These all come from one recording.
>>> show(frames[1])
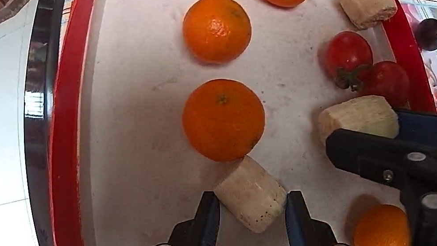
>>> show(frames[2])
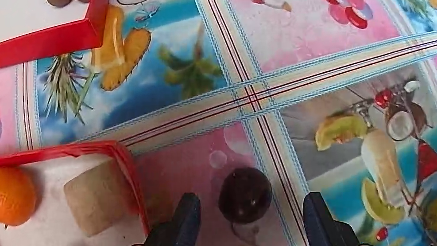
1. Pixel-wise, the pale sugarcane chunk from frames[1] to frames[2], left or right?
Left
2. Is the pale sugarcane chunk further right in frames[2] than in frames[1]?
No
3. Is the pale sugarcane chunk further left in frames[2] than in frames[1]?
Yes
